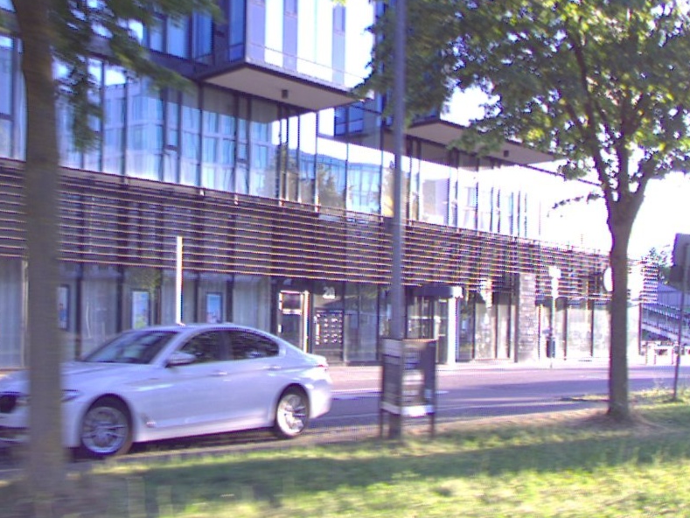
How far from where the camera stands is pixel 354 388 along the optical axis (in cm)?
1931

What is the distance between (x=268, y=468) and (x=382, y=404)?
3244 millimetres

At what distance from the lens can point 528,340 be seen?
36831 mm

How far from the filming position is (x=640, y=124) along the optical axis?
1432cm

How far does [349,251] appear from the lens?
28.8 meters

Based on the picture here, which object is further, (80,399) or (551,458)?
(551,458)

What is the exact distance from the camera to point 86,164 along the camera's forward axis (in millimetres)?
21897

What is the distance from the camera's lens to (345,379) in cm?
2178

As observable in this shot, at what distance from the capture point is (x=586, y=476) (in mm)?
8668

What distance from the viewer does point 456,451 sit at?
9.95 meters

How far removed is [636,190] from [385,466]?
7229mm

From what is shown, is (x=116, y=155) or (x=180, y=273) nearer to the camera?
(x=116, y=155)

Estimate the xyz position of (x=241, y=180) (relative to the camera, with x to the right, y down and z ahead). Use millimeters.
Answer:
(-3133, -2274, 26237)

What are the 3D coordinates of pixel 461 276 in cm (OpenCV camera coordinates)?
(427, 72, 3443)

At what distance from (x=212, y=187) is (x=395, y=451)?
1610cm

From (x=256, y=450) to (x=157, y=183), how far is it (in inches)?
618

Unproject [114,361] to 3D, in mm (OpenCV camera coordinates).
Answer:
(-2625, 1112, 9570)

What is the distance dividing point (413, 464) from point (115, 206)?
52.4 feet

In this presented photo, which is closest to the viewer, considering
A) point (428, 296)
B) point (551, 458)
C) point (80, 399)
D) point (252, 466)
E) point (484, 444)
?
point (252, 466)

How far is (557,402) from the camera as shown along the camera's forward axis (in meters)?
17.7

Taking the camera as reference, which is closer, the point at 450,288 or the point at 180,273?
the point at 180,273

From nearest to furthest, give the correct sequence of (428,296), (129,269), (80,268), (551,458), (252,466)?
(252,466), (551,458), (80,268), (129,269), (428,296)

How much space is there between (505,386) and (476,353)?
13609 mm
